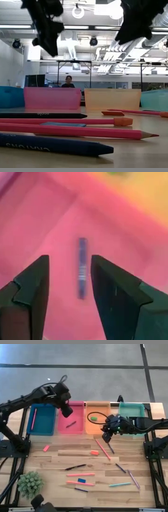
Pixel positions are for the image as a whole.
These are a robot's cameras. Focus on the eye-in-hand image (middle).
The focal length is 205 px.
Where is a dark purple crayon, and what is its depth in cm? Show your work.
Position in the image: (82, 274)
Edges: (82, 237), (82, 298)
Size in the image = 298 - 237 = 61 px
Physical size ≈ 8.9 cm
Depth = focal length × physical size / size in the image = 205 × 8.9 / 61 = 29.9 cm
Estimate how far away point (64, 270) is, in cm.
30.0
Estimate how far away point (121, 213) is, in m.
0.286
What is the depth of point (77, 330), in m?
0.289
